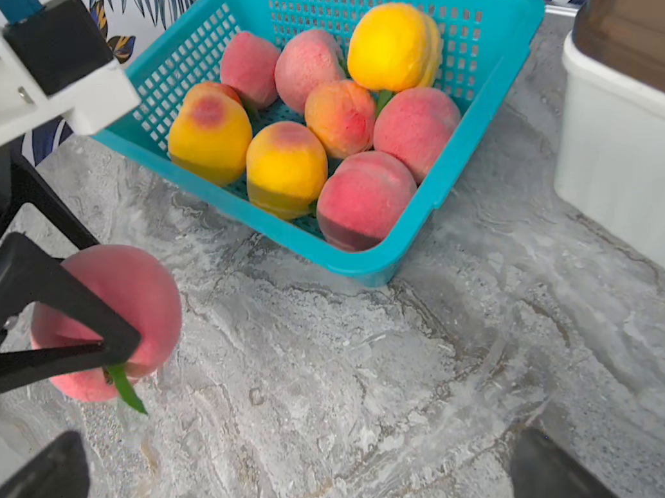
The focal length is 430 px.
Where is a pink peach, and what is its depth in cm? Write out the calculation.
Position in the image: (307, 66)
Opposite edges: (278, 91), (336, 43)
Span in pixels = sqrt((336 - 278)**2 + (91 - 43)**2) = 75 px
Real span ~ 7.4 cm
Depth = focal length * real span / span in pixels = 430 * 7.4 / 75 = 42.4 cm
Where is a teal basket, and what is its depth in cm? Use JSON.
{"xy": [273, 2], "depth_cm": 50.0}
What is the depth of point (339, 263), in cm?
24.9
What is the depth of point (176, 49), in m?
0.48
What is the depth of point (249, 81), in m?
0.47
